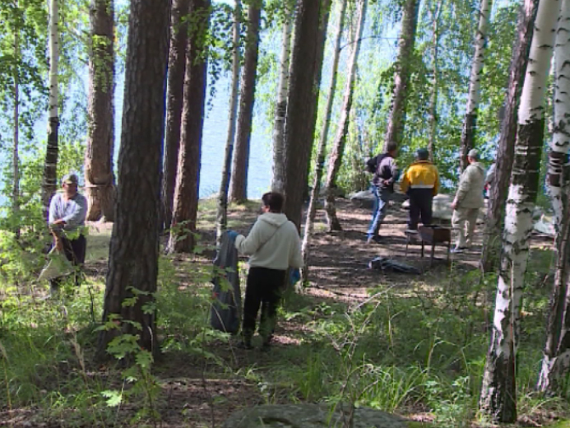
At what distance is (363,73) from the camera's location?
2439 cm

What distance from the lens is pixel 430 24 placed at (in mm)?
17915

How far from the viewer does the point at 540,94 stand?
13.0 feet

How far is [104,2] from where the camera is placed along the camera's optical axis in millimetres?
12326

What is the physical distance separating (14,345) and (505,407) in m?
4.40

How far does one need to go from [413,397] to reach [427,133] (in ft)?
54.7

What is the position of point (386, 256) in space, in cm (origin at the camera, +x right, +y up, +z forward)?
(179, -75, 1087)

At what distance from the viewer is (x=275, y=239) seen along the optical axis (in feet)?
20.7

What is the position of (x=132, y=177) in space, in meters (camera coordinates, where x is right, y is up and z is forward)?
(-1.39, 0.33, 5.41)

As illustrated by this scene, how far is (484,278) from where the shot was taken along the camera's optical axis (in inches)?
274

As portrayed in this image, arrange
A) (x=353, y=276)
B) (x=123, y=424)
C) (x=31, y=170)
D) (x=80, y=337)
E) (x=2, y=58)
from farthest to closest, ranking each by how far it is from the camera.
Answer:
(x=31, y=170) > (x=353, y=276) > (x=2, y=58) > (x=80, y=337) > (x=123, y=424)

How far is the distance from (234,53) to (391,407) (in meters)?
6.28

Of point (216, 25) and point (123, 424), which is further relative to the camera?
point (216, 25)

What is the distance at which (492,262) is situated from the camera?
29.1 feet

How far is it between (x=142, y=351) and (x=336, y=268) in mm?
6844

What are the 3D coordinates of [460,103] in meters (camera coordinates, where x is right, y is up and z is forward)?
(6.12, 3.88, 21.59)

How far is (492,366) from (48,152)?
766 cm

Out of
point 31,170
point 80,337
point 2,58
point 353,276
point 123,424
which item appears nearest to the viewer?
point 123,424

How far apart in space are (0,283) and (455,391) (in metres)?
6.35

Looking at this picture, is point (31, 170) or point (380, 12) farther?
point (380, 12)

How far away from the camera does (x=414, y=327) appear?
6.55m

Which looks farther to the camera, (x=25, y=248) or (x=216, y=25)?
(x=216, y=25)

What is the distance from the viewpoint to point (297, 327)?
24.4ft
